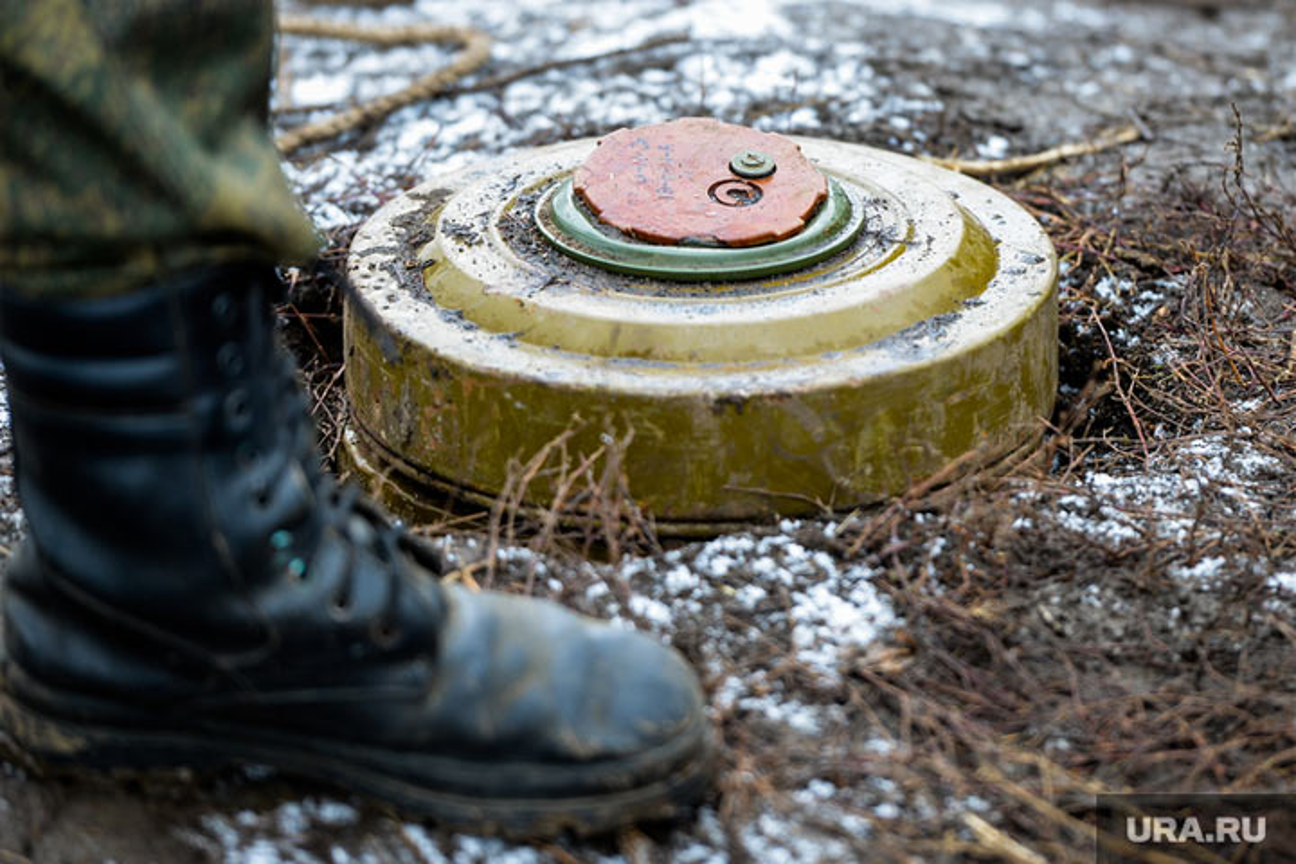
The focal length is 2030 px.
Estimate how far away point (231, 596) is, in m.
0.71
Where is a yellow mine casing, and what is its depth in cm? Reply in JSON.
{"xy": [697, 350], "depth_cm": 88.0}
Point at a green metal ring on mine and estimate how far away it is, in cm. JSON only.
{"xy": [697, 258], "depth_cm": 91.2}
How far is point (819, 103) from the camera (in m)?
1.34
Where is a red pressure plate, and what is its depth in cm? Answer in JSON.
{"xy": [701, 184], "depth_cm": 94.7}
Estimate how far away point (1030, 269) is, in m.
0.95
